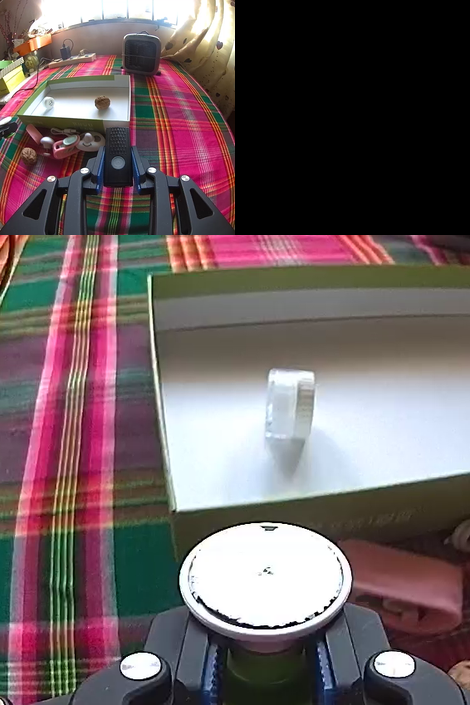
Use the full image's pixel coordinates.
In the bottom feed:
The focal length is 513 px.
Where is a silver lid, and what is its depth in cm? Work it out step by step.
Pixel: (266, 575)
Edges: (179, 588), (351, 588)
Span in pixels = 351 - 179 = 172 px
Physical span ≈ 3.3 cm
Distance = focal length × physical span / span in pixels = 513 × 3.3 / 172 = 9.8 cm
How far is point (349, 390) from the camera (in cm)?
23.9
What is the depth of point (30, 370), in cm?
24.0
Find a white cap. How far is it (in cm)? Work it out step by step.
Pixel: (290, 402)
Edges: (288, 439), (292, 369)
Span in pixels = √((292 - 288)² + (439 - 369)²) = 70 px
Physical span ≈ 2.8 cm
Distance = focal length × physical span / span in pixels = 513 × 2.8 / 70 = 20.5 cm
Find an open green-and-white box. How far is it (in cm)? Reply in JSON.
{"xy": [396, 491], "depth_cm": 15.5}
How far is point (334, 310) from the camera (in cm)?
27.4
